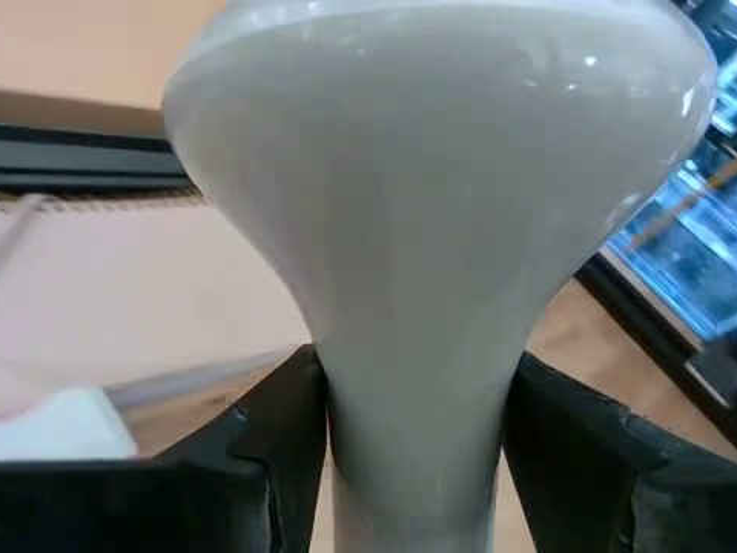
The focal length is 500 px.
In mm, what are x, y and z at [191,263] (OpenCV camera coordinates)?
(-102, -8, 283)

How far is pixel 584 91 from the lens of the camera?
61 millimetres

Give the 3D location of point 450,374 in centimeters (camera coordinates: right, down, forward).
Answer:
(1.3, 1.6, 8.0)

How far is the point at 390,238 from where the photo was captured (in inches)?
2.73

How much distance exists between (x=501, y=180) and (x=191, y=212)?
0.280 m

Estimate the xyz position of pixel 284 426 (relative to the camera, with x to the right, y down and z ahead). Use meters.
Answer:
(-0.012, 0.021, 0.069)

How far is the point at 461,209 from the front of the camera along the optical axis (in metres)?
0.066

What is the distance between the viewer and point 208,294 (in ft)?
0.893

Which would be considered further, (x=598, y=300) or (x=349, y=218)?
(x=598, y=300)

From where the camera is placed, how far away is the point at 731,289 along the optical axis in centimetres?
260.9

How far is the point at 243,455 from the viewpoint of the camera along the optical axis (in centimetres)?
6.0

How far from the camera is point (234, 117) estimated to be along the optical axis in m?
0.067

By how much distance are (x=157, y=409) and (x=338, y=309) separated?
187 mm

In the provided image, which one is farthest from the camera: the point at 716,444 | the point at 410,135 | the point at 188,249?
the point at 716,444

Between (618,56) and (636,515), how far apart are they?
55 mm

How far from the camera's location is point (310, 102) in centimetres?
6.3

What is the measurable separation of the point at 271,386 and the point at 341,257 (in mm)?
26

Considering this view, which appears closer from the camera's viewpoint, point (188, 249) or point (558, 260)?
point (558, 260)

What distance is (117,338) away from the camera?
0.224m

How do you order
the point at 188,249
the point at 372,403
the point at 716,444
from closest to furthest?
the point at 372,403
the point at 188,249
the point at 716,444

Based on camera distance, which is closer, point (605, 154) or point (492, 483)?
point (605, 154)

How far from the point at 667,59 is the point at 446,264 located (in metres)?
0.038
